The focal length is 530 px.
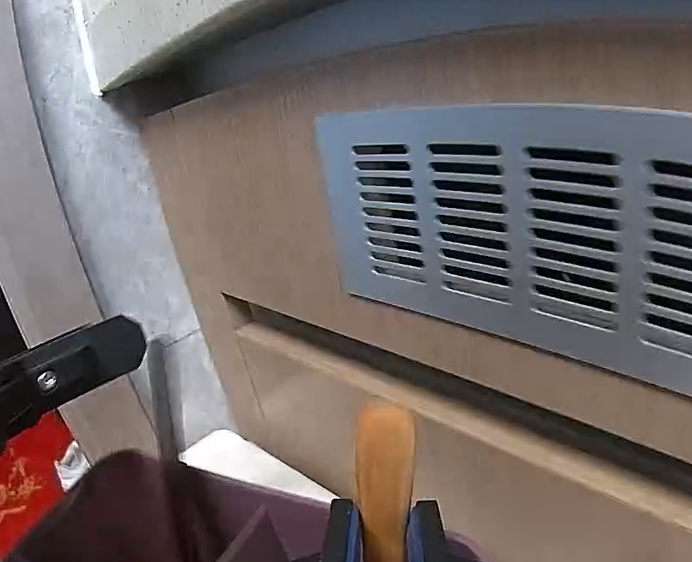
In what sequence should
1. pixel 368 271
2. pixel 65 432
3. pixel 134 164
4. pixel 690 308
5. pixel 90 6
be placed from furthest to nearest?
pixel 65 432 > pixel 134 164 > pixel 90 6 > pixel 368 271 > pixel 690 308

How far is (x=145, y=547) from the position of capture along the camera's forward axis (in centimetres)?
22.3

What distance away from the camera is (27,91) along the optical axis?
0.927ft

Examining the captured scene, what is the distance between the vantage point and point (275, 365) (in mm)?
334

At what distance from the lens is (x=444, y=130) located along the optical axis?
0.536ft

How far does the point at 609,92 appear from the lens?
0.118 meters

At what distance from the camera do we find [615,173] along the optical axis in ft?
0.410

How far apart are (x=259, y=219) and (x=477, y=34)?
0.532ft

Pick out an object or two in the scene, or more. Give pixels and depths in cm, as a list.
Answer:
- grey vent grille (685, 244): 11.6 cm
- purple divided utensil holder (143, 553): 22.1 cm
- wooden spoon (382, 476): 11.1 cm

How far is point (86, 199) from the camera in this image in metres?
0.334

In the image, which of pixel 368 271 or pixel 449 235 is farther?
pixel 368 271

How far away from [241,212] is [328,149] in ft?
0.306

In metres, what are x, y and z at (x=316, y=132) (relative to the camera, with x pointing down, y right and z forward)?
(-0.061, -0.012, 0.212)

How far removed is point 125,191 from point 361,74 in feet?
0.771

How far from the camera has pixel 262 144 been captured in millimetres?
246

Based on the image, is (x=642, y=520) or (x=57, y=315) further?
(x=57, y=315)

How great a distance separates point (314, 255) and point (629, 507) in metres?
0.175

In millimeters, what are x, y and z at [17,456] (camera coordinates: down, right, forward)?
(487, -1029, 1340)
